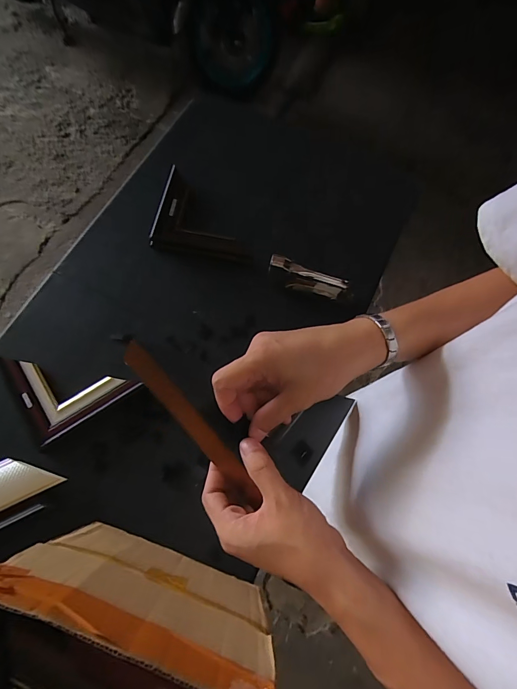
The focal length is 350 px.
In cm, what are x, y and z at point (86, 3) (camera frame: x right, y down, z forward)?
(-87.6, -173.2, 176.9)

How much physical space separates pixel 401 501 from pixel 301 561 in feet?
0.30

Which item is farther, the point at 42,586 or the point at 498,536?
the point at 42,586

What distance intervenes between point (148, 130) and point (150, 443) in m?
1.85

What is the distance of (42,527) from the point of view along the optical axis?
0.53m

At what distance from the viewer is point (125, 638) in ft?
0.94

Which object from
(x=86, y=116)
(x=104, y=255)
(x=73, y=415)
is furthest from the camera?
(x=86, y=116)

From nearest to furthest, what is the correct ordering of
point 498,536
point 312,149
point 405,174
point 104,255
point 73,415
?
1. point 498,536
2. point 73,415
3. point 104,255
4. point 312,149
5. point 405,174

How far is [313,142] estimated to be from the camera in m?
1.08

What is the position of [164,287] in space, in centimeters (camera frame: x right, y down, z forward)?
(-18.5, -11.3, 68.9)

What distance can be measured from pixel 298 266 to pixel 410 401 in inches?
14.54

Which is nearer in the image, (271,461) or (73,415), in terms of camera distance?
(271,461)

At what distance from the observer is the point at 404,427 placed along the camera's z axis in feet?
1.07

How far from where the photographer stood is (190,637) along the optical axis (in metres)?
0.32

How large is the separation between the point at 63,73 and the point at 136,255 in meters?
1.93

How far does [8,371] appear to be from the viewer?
23.88 inches

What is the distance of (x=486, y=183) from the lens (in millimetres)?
1575

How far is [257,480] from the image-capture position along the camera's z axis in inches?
11.03

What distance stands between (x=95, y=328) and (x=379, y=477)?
1.864 feet

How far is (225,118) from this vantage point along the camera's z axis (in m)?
0.99

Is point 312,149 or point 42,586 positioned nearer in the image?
point 42,586

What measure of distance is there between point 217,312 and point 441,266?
53.39 inches

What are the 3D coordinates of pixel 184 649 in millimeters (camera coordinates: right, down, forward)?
(-65, 265, 302)
